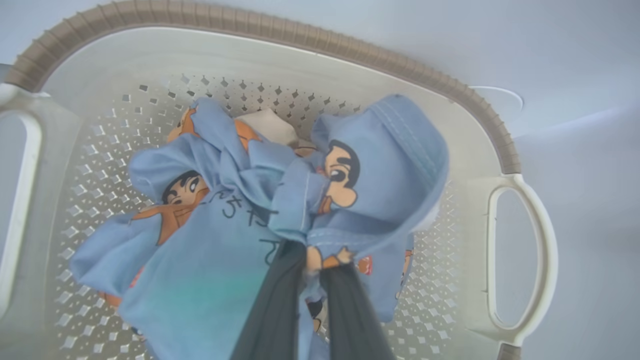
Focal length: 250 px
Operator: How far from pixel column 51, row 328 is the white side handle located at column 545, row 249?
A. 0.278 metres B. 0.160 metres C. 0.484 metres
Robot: A. 0.278 metres
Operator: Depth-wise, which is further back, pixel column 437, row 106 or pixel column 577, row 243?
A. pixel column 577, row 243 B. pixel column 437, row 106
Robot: A. pixel column 577, row 243
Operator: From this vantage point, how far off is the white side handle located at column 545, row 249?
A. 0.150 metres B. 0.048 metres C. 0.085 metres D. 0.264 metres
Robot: A. 0.150 metres
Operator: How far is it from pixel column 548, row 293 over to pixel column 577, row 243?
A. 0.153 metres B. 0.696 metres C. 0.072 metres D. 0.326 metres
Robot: D. 0.326 metres
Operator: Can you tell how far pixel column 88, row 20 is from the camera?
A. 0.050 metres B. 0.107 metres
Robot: B. 0.107 metres
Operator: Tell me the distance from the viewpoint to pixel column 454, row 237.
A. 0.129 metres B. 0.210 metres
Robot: B. 0.210 metres
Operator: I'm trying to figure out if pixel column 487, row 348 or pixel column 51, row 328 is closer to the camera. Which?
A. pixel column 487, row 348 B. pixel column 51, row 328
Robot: B. pixel column 51, row 328
